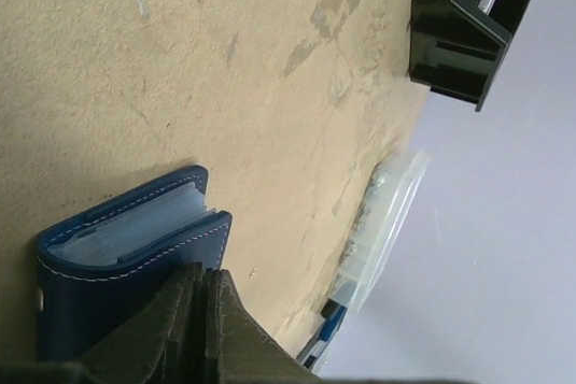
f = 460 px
### What's the z-distance of the navy-blue card holder @ (123, 260) from the camera, in cm? Leave out the unit.
12.2

### Where's the navy-blue card holder @ (123, 260) relative to the claw, left or right?
left

